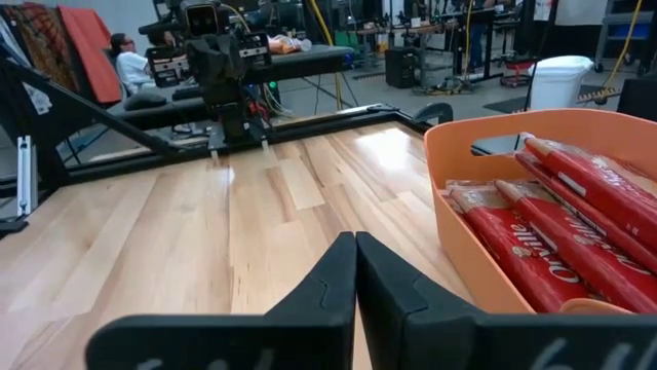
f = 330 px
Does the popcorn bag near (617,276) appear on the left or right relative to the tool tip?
right
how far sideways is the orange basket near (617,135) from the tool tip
right 26.0 cm
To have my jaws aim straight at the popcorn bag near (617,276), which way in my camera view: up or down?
down
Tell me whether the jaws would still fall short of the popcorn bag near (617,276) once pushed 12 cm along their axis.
no
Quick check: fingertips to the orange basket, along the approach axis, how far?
approx. 20.8 cm
